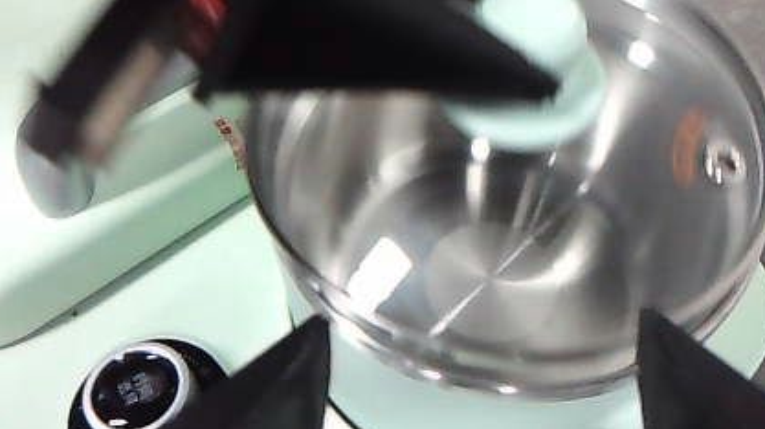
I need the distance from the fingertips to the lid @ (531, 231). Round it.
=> Around 15 centimetres
